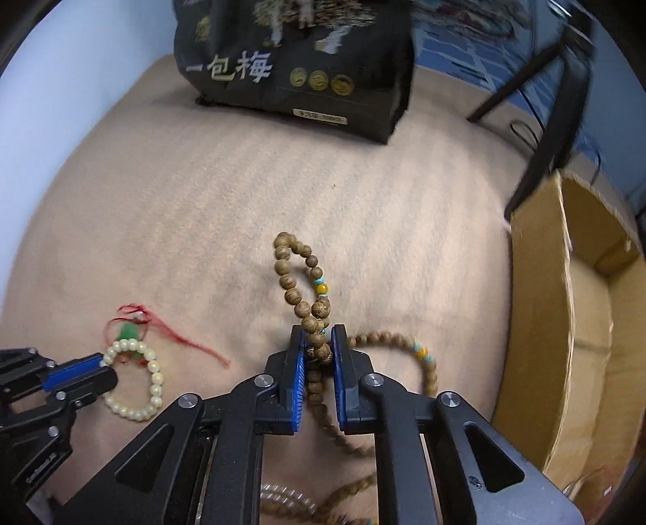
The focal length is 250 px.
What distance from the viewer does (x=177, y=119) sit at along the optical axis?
0.205 m

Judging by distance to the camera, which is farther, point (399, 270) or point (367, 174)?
point (367, 174)

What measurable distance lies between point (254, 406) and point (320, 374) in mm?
50

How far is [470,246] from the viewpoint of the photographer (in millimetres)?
135

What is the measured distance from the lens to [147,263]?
141mm

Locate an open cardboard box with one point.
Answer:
(585, 323)

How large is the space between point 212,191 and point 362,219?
106mm

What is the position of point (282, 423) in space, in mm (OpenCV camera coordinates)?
(-11, 46, 63)

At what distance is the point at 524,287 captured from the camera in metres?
0.112

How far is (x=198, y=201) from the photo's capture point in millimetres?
157

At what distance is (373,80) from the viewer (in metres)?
0.123

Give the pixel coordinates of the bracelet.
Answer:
(135, 377)

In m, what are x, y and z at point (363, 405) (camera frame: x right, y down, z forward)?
(0.014, 0.043, 0.069)

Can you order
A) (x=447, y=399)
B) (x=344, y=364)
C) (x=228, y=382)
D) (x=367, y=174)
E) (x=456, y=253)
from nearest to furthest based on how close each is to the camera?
(x=447, y=399), (x=344, y=364), (x=228, y=382), (x=456, y=253), (x=367, y=174)

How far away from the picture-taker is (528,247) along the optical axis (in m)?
0.115

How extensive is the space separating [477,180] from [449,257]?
80mm

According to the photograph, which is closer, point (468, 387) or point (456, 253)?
point (468, 387)

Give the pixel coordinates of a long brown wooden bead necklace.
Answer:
(300, 282)

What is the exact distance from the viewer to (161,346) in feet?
0.395

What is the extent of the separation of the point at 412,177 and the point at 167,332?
0.616 ft
